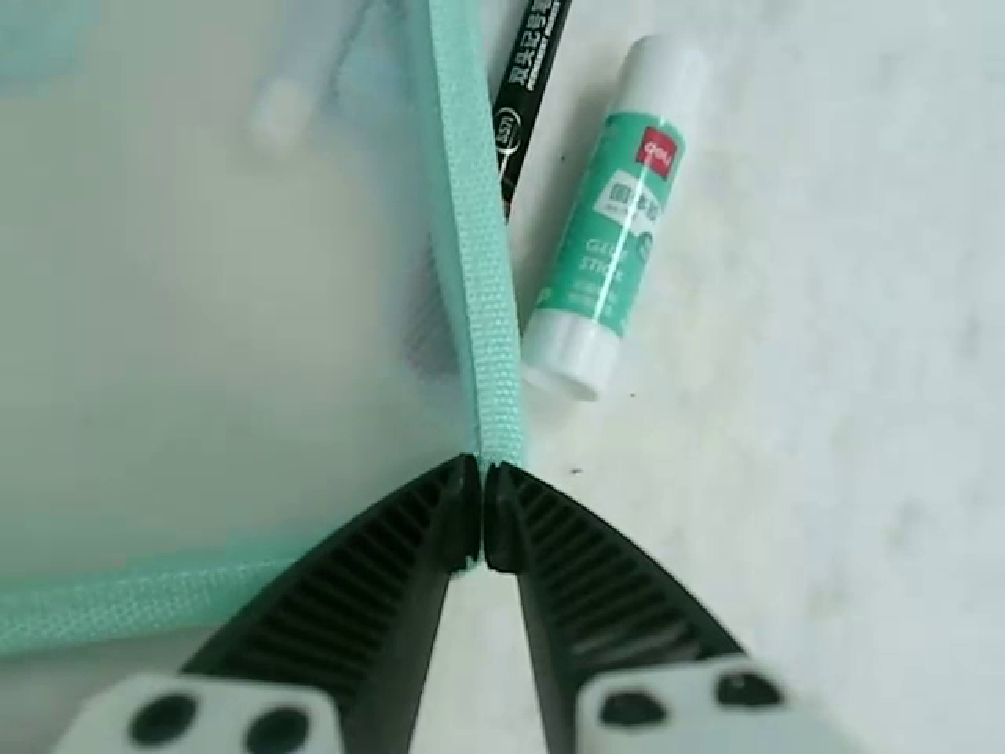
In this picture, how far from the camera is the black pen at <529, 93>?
16.6 cm
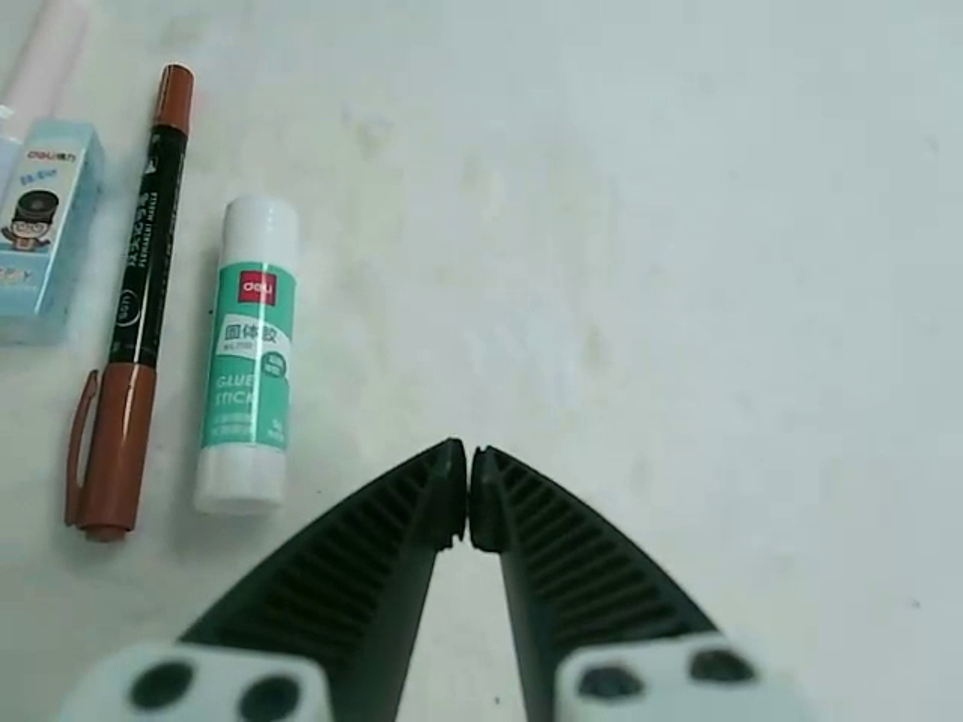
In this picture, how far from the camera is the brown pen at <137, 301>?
17.7 cm
